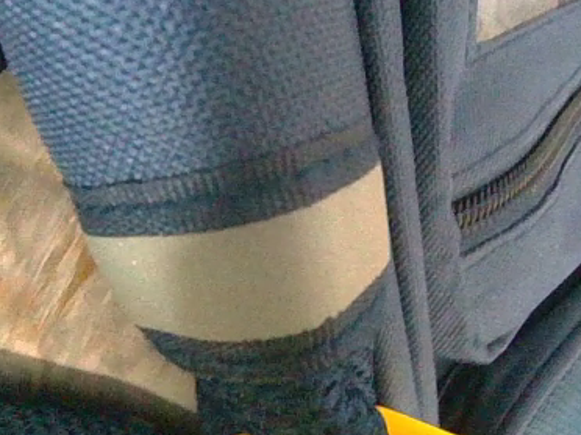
How far is the spot at pixel (322, 323) from me, looking through this camera? Answer in a sentence. The distance between the lens and the spot at pixel (322, 323) is 65 millimeters.
What's the z-distance of the spot at pixel (155, 74) from the camera? Answer in a sentence. As far as I can tell, the spot at pixel (155, 74) is 55 millimeters from the camera.
How much distance separates the camera from the spot at pixel (281, 205)? Answer in a sentence. The depth of the spot at pixel (281, 205) is 61 millimeters.
Give the depth of the spot at pixel (286, 326) relative to the camera. Answer in a sentence. Looking through the camera, the spot at pixel (286, 326) is about 63 millimeters away.
